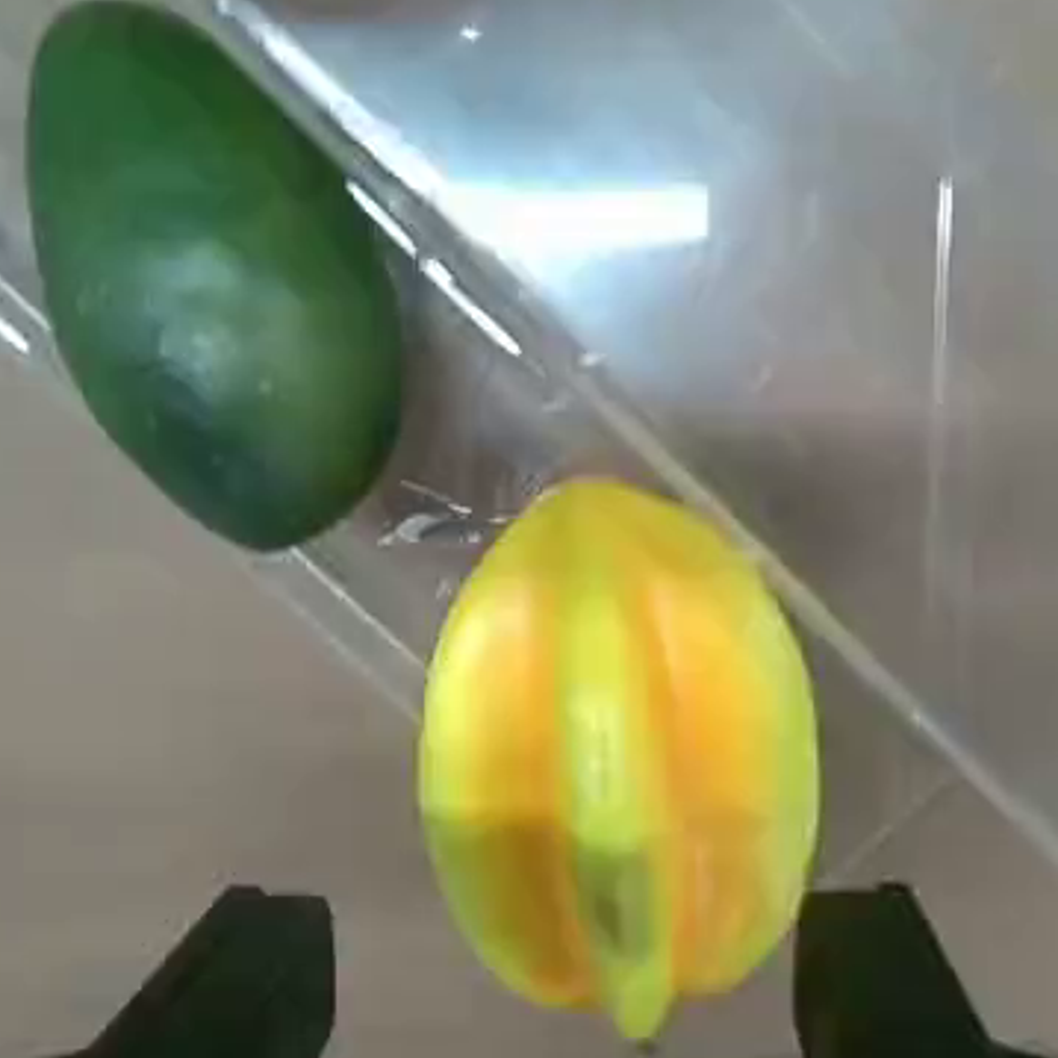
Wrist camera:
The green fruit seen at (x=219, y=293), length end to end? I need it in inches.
3.8 inches.
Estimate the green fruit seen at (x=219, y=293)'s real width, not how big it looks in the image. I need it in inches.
2.1 inches.
